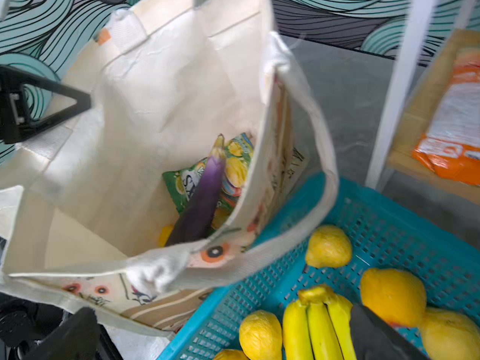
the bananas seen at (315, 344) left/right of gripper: right
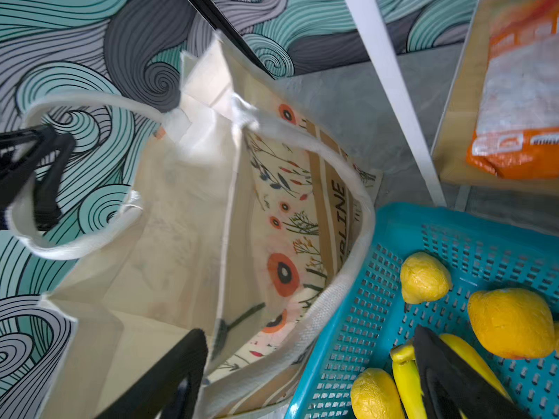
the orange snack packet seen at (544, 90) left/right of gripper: right
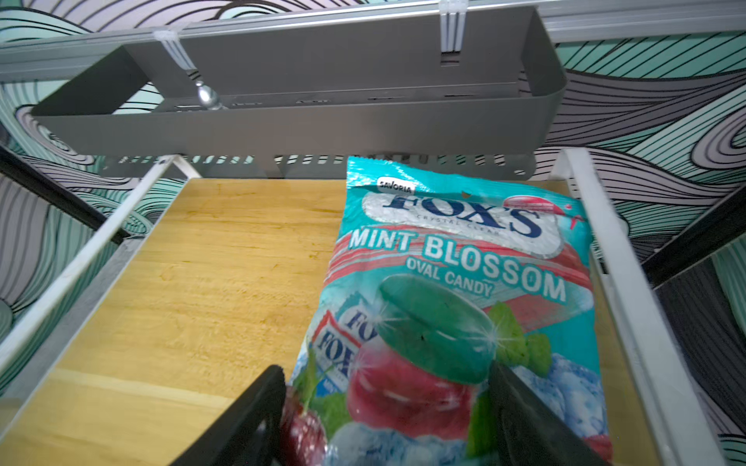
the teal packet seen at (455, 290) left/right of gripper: right
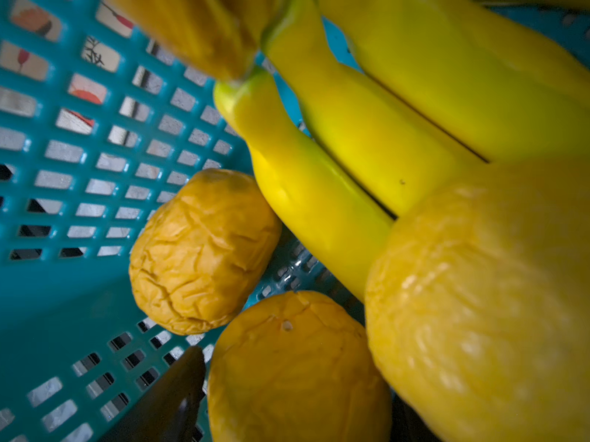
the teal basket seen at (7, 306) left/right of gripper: left
